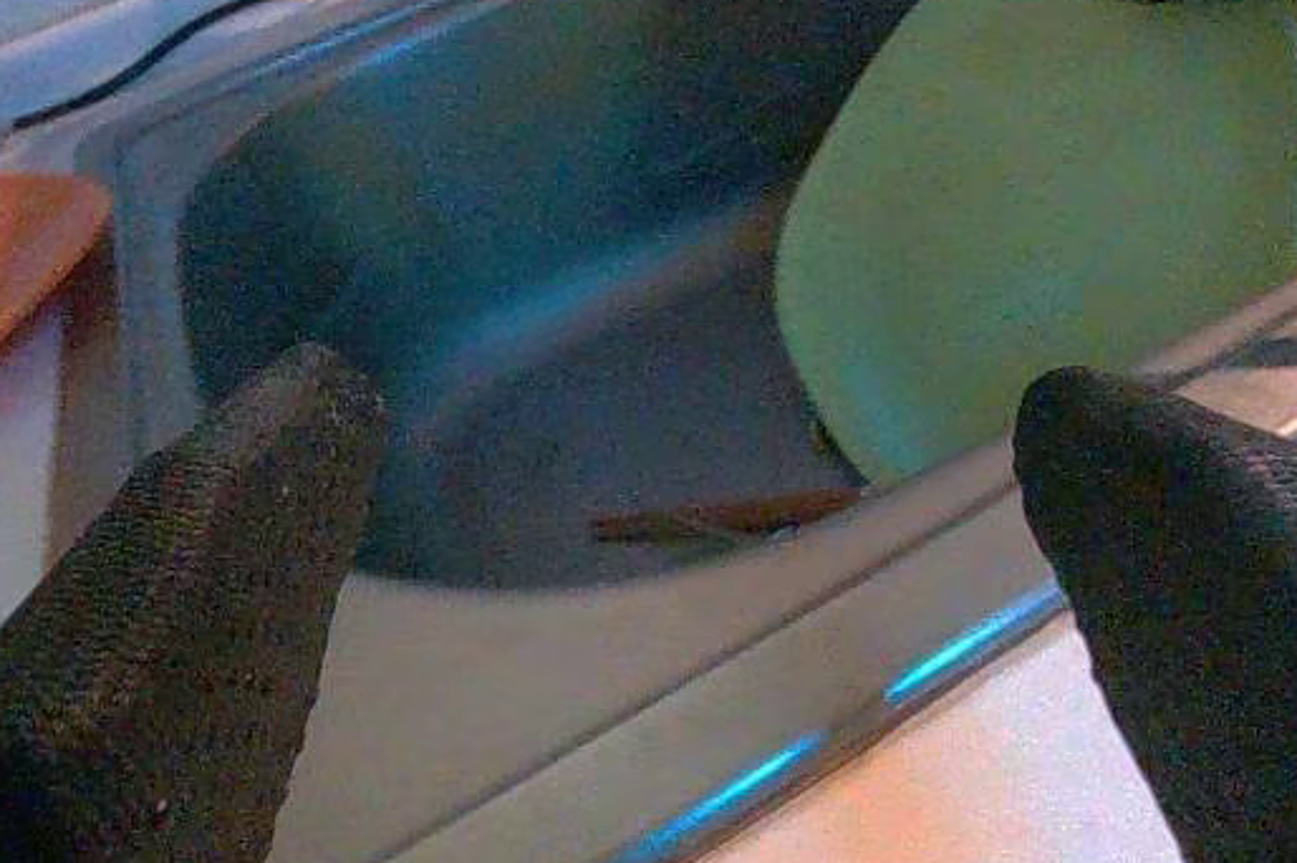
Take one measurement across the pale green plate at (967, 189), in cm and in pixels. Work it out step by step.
Physical span ≈ 21.8 cm
Edges: (777, 295), (1296, 8)
Span in the image = √((1296 - 777)² + (295 - 8)²) = 593 px
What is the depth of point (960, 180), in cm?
37.4
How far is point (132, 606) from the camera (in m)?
0.063
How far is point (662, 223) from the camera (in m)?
0.533
